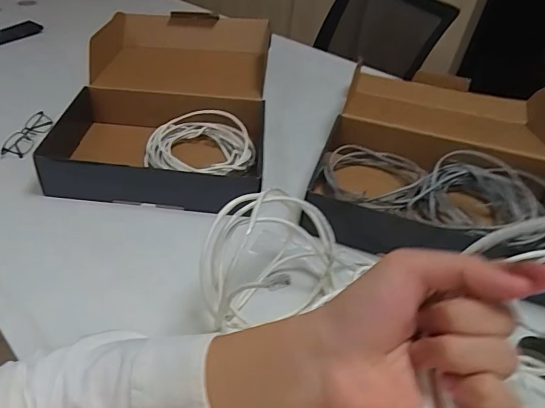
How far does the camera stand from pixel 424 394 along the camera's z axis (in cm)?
23.7

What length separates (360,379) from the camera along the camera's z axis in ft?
0.740

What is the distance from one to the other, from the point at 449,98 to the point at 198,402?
2.848ft

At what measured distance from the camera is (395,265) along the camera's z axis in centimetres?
23.6

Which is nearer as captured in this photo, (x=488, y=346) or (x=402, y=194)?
(x=488, y=346)

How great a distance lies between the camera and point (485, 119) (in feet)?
3.031

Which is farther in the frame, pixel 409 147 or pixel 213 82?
pixel 213 82

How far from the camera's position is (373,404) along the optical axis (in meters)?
0.223

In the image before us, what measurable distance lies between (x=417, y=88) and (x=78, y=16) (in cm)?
88.9

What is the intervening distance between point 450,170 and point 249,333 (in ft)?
1.736

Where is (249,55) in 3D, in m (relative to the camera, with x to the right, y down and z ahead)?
(-0.056, -0.340, 0.969)

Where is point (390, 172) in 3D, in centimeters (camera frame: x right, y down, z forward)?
(19.6, -5.6, 77.7)

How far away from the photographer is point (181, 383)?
264mm

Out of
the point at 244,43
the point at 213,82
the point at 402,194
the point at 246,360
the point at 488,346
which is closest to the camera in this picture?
the point at 488,346

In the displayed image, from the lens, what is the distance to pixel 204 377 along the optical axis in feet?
0.859

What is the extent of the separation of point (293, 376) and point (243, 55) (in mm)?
853

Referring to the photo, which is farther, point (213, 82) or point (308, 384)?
point (213, 82)

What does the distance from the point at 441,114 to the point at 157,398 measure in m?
0.840

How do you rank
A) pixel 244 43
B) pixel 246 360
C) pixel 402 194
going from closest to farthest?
pixel 246 360 < pixel 402 194 < pixel 244 43

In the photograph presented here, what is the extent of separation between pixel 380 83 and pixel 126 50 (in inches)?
23.35

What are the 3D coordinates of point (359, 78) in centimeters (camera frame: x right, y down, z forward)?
(18.3, -27.9, 97.7)

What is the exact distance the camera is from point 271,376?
0.801 ft

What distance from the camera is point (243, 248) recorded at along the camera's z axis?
59.1 centimetres
